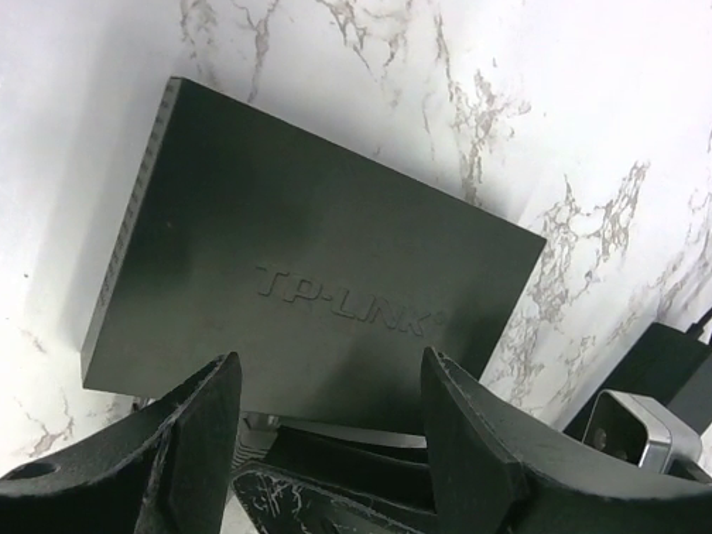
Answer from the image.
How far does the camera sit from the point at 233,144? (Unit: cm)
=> Roughly 16.5 cm from the viewpoint.
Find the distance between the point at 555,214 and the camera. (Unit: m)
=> That's 0.270 m.
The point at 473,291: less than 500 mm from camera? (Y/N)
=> Y
